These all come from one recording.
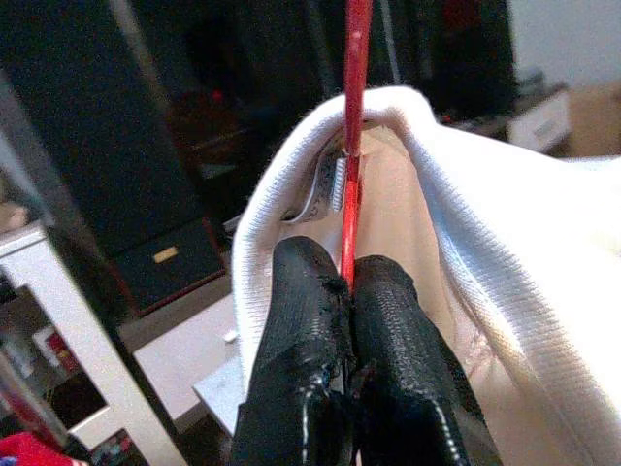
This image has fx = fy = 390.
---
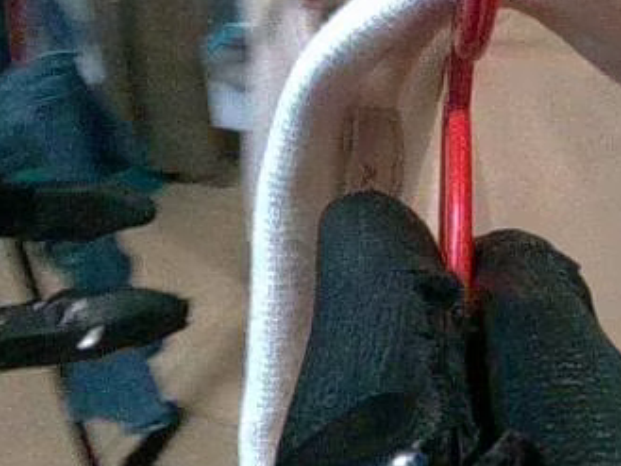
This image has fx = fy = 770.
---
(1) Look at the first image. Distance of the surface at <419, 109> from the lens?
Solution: 89 mm
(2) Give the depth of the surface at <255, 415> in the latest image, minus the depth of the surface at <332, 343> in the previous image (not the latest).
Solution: 56 mm
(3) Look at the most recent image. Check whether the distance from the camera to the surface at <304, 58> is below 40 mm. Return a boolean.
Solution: false
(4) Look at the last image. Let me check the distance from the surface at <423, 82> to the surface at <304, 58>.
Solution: 18 mm
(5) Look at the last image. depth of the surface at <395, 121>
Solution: 108 mm
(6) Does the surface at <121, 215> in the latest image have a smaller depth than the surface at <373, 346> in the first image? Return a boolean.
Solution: false
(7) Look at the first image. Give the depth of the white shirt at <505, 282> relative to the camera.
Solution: 77 mm
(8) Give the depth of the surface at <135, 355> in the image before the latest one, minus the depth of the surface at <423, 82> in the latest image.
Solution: 740 mm
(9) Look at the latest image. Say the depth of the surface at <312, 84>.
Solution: 95 mm
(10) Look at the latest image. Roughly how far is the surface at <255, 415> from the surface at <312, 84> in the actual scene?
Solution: 51 mm
